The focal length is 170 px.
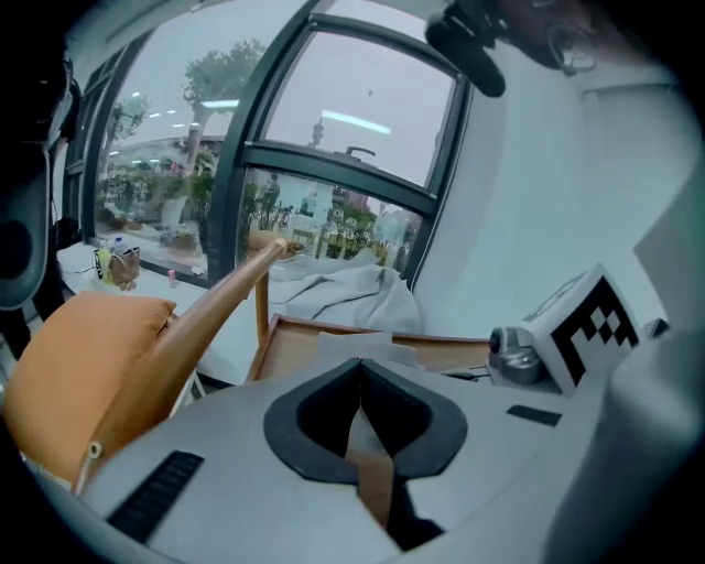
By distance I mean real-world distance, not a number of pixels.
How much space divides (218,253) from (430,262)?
91.3cm

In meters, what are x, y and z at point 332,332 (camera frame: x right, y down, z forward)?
(-0.042, 0.096, 0.294)

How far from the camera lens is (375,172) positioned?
1.920ft

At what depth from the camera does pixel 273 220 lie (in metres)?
0.706

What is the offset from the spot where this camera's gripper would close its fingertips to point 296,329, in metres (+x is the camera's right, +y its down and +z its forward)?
(-0.111, 0.035, 0.167)

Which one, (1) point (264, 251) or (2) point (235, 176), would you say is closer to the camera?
(1) point (264, 251)

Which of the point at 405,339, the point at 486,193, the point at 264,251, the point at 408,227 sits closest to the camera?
the point at 264,251

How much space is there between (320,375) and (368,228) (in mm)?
748

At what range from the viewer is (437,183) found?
2.038ft

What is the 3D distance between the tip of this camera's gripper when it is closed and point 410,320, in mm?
457

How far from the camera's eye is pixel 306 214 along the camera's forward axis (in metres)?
0.710

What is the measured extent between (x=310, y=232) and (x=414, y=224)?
0.504 meters

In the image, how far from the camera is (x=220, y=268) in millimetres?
618

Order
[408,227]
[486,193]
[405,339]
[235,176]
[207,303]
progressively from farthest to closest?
[408,227] > [235,176] > [486,193] > [405,339] > [207,303]

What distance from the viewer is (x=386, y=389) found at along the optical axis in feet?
0.246

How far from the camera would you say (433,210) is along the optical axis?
0.664 metres

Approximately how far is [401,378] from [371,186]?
2.245ft

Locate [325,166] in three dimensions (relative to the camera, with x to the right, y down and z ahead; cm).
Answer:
(-11.5, -43.5, 56.4)

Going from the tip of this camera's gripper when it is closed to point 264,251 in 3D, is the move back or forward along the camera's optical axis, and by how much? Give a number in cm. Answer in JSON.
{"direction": "forward", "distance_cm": 9.8}

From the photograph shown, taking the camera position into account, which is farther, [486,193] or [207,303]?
[486,193]

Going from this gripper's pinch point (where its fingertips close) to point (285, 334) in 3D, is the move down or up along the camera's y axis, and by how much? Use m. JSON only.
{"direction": "down", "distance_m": 0.039}

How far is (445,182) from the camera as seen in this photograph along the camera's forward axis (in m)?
0.603

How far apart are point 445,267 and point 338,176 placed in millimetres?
543

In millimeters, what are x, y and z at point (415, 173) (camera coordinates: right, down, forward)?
(265, -466, 634)

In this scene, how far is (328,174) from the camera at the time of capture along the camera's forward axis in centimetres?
57.9

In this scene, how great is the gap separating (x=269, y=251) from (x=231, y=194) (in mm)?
592

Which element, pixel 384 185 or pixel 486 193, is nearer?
pixel 486 193
